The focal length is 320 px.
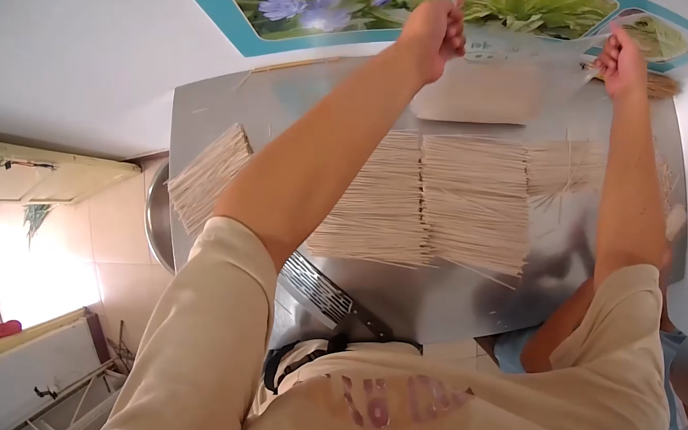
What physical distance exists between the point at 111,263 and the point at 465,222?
131.2 centimetres

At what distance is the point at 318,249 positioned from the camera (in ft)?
2.358

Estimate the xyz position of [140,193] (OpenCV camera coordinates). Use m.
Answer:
(-1.121, -0.099, 1.490)

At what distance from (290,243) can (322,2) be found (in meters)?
0.430

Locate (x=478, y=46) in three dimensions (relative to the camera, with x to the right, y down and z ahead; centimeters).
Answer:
(23.9, -31.5, 49.7)

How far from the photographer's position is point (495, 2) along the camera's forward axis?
0.430m

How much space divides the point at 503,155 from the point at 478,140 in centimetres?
6.9

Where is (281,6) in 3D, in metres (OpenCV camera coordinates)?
(-0.124, -0.358, 0.469)

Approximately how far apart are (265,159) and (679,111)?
1223 mm

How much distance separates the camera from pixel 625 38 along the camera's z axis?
274 millimetres

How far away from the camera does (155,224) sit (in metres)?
1.395

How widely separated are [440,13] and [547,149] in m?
0.536

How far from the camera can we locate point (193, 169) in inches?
28.70

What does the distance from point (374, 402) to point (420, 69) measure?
35.3 cm

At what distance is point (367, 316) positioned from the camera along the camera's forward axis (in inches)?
27.70

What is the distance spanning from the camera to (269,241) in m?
0.260

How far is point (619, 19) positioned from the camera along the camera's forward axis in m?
0.368

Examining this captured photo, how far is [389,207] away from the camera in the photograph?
682 millimetres
